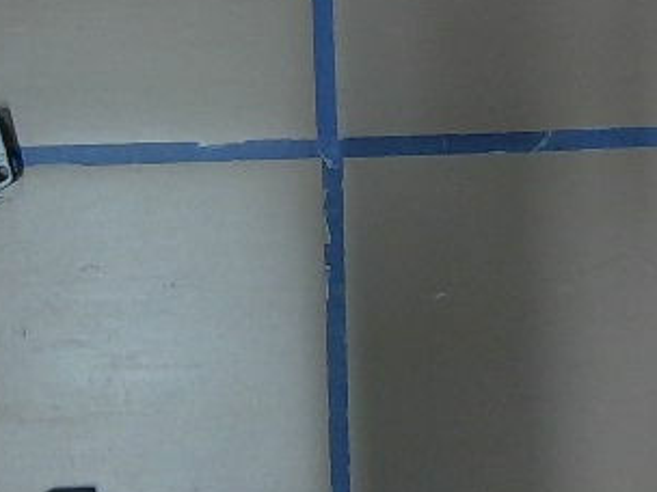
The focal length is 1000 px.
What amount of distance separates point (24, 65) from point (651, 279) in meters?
0.32

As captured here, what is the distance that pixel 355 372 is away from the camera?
0.50 meters

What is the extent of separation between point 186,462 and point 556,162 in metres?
0.23

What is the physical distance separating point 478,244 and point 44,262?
21.2 centimetres

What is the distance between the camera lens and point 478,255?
49.5 cm

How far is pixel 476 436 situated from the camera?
0.51 metres

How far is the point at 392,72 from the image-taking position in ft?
1.57

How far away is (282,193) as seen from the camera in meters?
0.49

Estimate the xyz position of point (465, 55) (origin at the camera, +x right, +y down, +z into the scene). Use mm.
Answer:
(66, -92, 477)

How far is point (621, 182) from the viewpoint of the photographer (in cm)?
49.0

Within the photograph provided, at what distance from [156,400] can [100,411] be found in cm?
2.8

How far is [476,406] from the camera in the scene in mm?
508

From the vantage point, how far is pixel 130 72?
18.67 inches

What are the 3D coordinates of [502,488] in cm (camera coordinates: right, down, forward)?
(8.7, 12.0, 51.5)

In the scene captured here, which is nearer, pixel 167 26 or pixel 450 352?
pixel 167 26

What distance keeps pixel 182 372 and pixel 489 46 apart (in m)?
0.22

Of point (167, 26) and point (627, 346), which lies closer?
point (167, 26)

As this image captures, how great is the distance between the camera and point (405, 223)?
0.49m

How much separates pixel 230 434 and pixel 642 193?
9.26 inches

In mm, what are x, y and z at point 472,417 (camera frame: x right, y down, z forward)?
(71, 84, 508)
